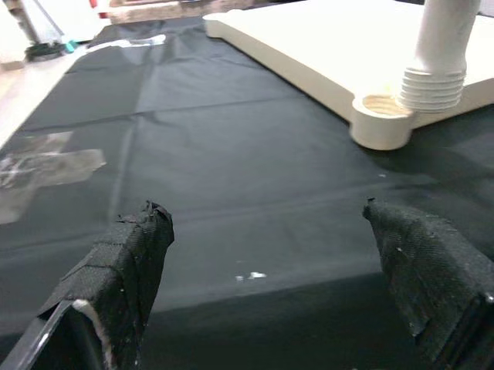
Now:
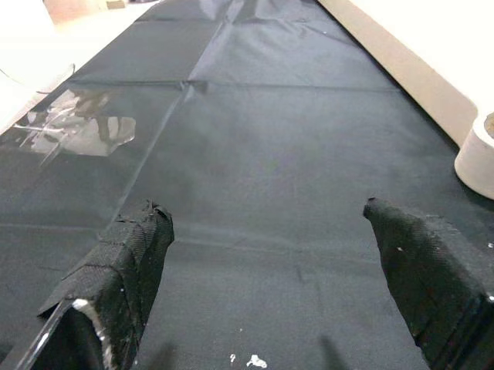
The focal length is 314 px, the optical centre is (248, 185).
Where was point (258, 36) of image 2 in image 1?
[184, 72]
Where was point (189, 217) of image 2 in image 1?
[175, 206]
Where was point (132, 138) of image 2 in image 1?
[103, 163]
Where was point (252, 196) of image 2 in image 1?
[218, 182]
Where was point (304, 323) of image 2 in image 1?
[280, 246]
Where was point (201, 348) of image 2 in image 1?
[214, 280]
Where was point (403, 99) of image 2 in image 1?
[308, 100]
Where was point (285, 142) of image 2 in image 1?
[232, 142]
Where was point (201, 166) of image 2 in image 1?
[171, 171]
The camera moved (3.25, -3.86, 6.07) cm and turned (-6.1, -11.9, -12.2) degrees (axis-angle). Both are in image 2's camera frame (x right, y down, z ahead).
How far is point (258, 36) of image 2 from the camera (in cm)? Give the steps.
Same point in image 1: (184, 72)
Lens distortion: small
Without the rotation = (184, 72) rotated by (6.1, 11.9, 12.2) degrees = (278, 30)
Parallax in x = 278 - 258 = 20 px
Pixels from centre = 278 - 248 = 30 px
Depth = (focal length * move right - pixels from centre * move ahead) / parallax = (314 * 3.25 - 30 * 6.07) / 20 = (1020.5 - 182.1) / 20 = 838.4 / 20 = 41.9 cm
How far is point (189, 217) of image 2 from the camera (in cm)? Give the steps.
Same point in image 1: (175, 206)
Lens distortion: small
Without the rotation = (175, 206) rotated by (6.1, 11.9, 12.2) degrees = (242, 164)
Parallax in x = 242 - 189 = 53 px
Pixels from centre = 242 - 248 = -6 px
Depth = (focal length * move right - pixels from centre * move ahead) / parallax = (314 * 3.25 - (-6) * 6.07) / 53 = (1020.5 - (-36.42)) / 53 = 1056.92 / 53 = 19.9 cm
